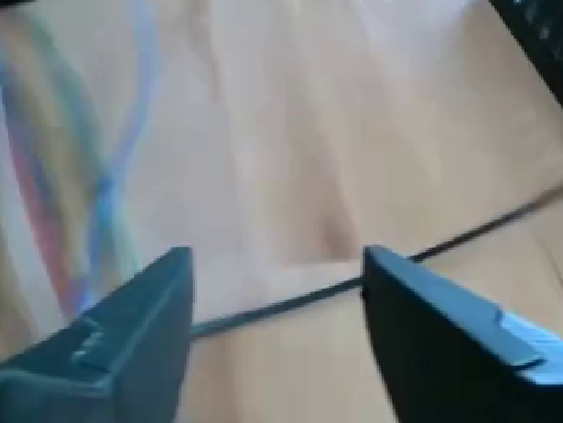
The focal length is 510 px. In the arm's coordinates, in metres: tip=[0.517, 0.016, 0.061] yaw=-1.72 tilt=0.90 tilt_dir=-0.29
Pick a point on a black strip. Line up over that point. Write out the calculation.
Black strip: pixel (219, 326)
Spot straight below the gripper: (226, 348)
Gap right in the picture ≈ -0.002 m
Gap up in the picture ≈ 0.007 m
Picture right, in the arm's axes = (cos(yaw), sin(yaw)) = (cos(-1.72), sin(-1.72)) = (-0.149, -0.989)
Picture up, in the arm's axes = (-sin(yaw), cos(yaw)) = (0.989, -0.149)
Move = gap right · picture right + gap up · picture up = -0.002 · (-0.149, -0.989) + 0.007 · (0.989, -0.149) = (0.007, 0.001) m
Target = tip + move = (0.517, 0.016) + (0.007, 0.001) = (0.524, 0.017) m
Length of the move = √(0.007² + 0.001²) = 0.007 m
Lined up before the move (within 0.02 m)? 0.007 < 0.02, so yes
